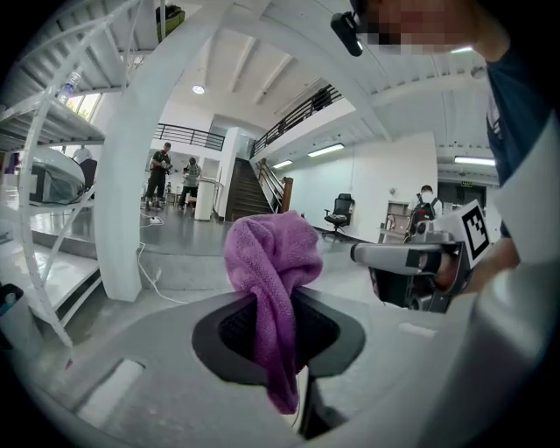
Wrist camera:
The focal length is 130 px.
**Please identify which of the point at [201, 161] and the point at [383, 201] is nearest the camera.**
Looks like the point at [383, 201].

**Checking: how far is the point at [167, 303] from my camera right now? (Unit: m)**
0.64m or so.

**I'd like the distance from the camera to the point at [382, 177]. (Unit: m)**
2.37m or so.

**What's farther from the viewpoint: the point at [356, 222] or the point at [210, 161]?**
The point at [210, 161] is farther.

**What's the depth to the point at [260, 143]? (Unit: m)**
Its depth is about 5.66m.

